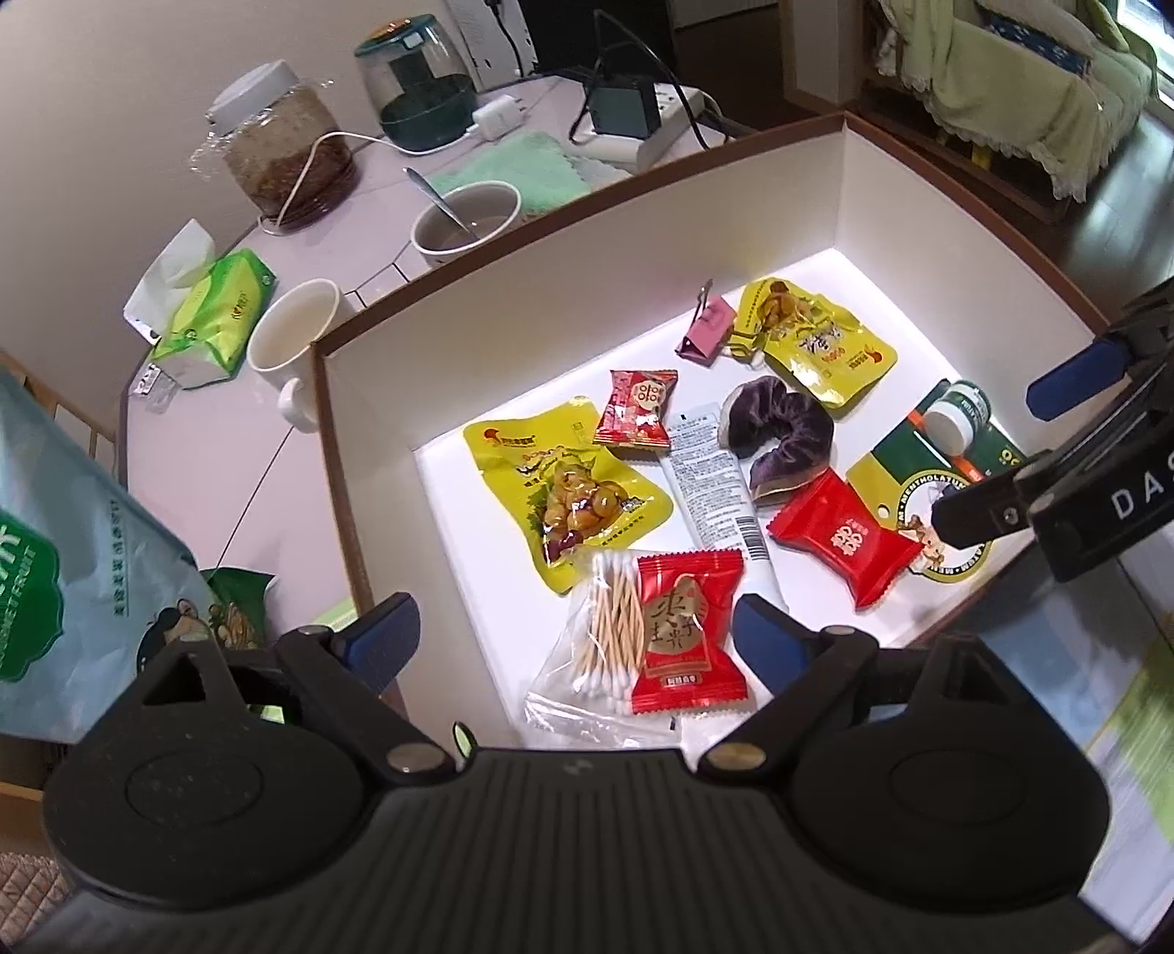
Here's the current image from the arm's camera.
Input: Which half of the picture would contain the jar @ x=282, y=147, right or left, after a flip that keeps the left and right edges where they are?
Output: left
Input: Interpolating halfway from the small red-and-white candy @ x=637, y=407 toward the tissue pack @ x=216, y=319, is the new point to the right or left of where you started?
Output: left
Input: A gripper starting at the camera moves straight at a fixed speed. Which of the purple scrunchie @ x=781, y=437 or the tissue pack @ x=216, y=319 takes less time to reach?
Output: the purple scrunchie
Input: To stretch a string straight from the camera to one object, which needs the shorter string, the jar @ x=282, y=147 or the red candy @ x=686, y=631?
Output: the red candy
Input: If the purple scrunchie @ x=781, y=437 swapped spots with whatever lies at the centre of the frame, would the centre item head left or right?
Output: right
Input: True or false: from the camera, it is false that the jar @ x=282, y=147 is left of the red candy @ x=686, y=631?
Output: false
